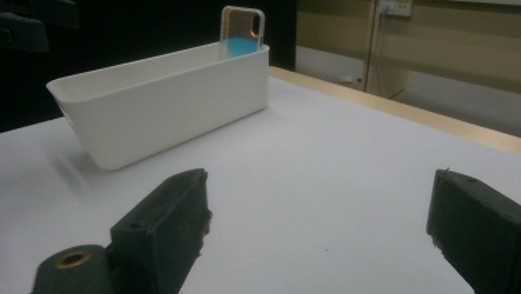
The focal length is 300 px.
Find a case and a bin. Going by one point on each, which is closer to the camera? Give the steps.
Case: pixel (240, 32), depth: about 46.4 cm
Bin: pixel (166, 104), depth: about 36.1 cm
Comparison: 36.1 < 46.4
Answer: bin
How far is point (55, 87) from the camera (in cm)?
34.0
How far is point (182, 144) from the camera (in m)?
0.405
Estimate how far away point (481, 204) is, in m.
0.076
